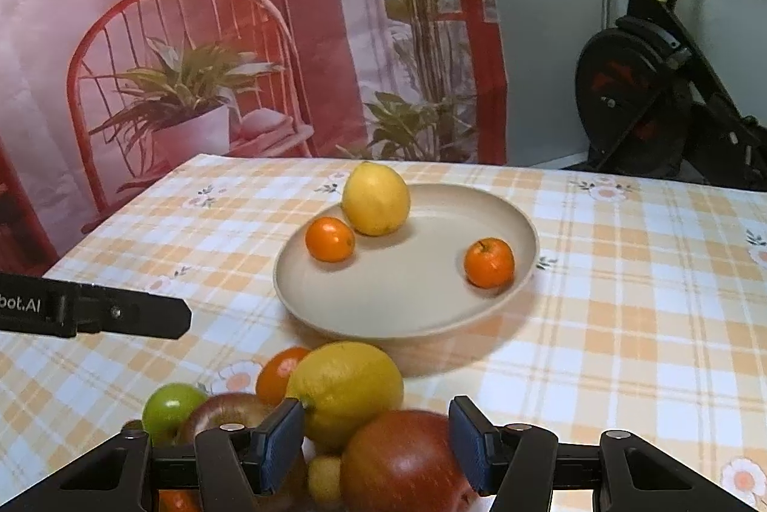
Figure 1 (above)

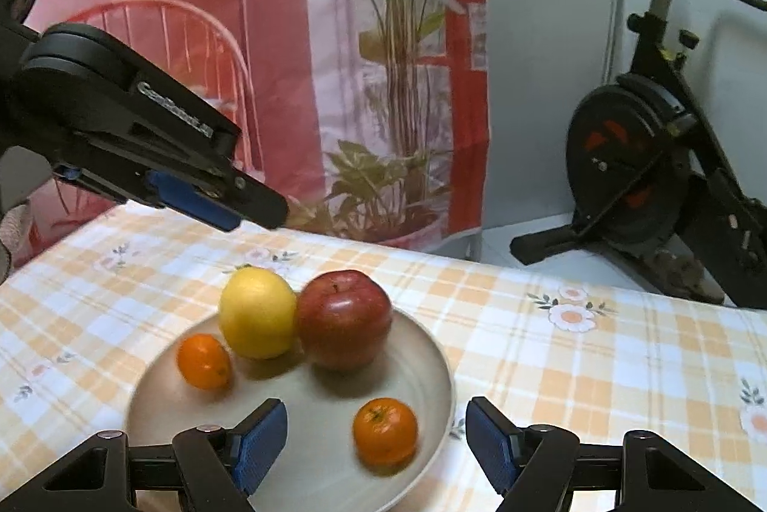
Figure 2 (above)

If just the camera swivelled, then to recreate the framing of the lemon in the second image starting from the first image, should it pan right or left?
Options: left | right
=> right
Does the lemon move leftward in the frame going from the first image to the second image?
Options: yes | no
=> yes
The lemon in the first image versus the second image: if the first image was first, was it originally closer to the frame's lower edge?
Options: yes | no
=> no
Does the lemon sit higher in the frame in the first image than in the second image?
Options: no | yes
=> yes
